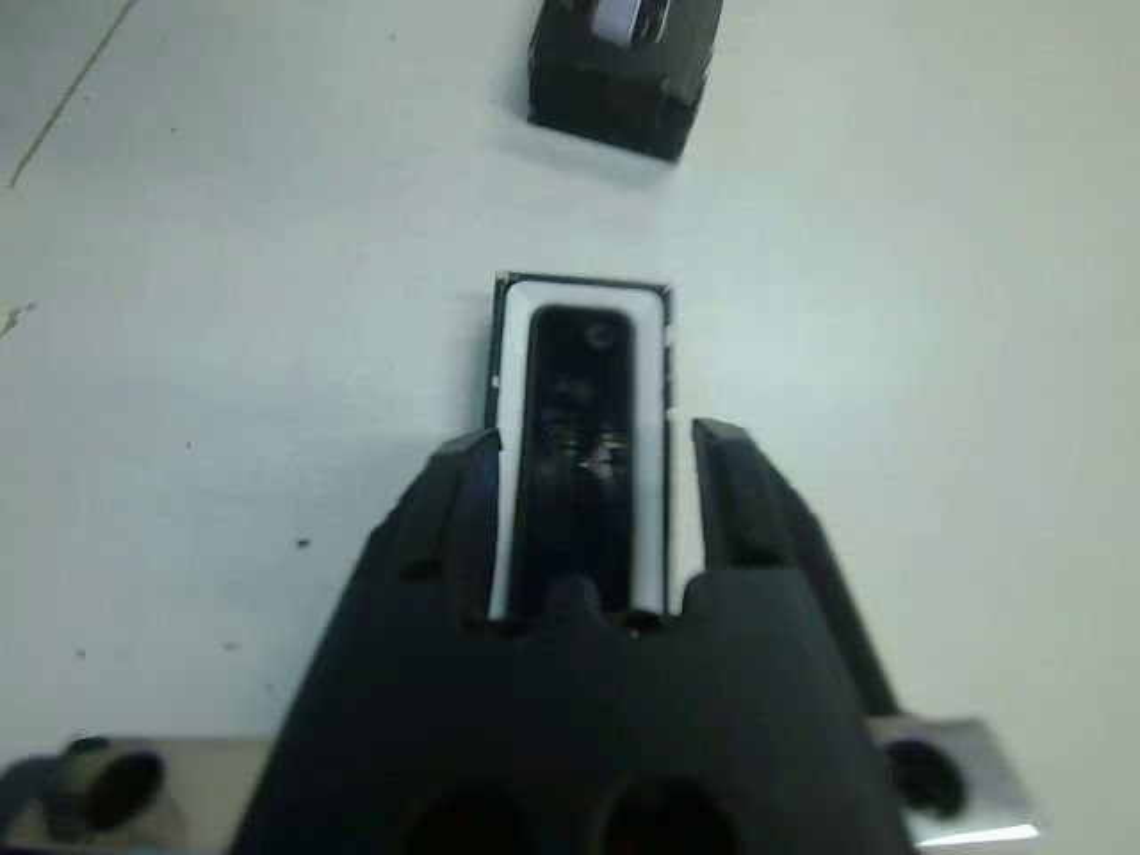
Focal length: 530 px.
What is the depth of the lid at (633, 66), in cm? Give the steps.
Real span ≈ 5.3 cm
Endpoints: (532, 41), (705, 84)
Apparent span = √((705 − 532)² + (84 − 41)²) = 178 px
Distance = focal length × real span / apparent span = 530 × 5.3 / 178 = 15.8 cm
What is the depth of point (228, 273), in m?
0.15
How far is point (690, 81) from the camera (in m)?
0.16
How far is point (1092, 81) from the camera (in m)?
0.22
